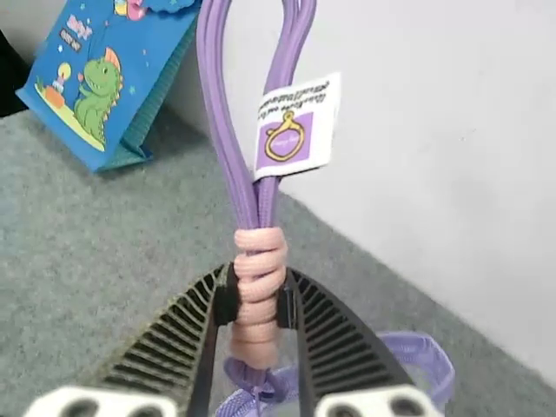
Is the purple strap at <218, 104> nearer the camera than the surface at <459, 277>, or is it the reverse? The purple strap at <218, 104>
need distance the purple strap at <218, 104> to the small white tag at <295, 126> 2.4 cm
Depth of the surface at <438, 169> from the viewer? 37.7 cm
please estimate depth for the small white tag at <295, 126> 11.5 cm
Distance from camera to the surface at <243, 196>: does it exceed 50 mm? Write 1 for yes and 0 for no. 1
